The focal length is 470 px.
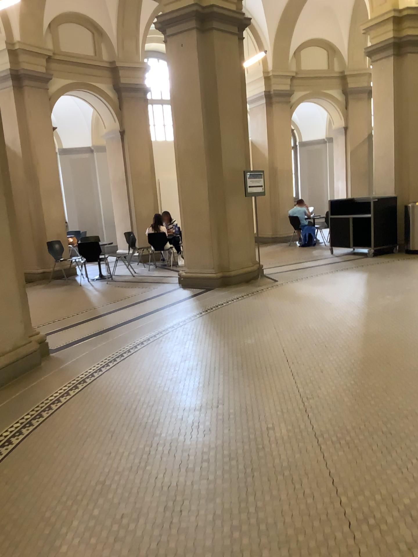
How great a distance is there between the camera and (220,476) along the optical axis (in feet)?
8.03

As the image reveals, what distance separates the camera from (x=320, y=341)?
176 inches

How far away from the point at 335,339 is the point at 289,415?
1629 mm

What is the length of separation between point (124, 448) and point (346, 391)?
5.24 feet

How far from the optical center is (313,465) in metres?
2.47

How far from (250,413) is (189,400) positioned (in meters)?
0.50

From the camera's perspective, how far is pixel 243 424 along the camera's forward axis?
2.98m

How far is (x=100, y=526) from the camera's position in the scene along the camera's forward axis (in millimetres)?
2135

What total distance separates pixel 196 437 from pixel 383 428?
3.70 feet

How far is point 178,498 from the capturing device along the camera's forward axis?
7.55 ft

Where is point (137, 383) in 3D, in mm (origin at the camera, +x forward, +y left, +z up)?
(3779, 590, -861)

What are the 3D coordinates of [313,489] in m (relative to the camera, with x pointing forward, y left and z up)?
(2.28, -0.51, -1.04)

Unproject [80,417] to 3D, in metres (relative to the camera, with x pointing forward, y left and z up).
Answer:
(3.24, 0.90, -0.98)

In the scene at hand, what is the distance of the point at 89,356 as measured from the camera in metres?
4.51

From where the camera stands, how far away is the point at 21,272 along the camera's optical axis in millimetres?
4535

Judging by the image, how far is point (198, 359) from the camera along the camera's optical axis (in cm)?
425

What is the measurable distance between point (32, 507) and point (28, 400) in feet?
4.66
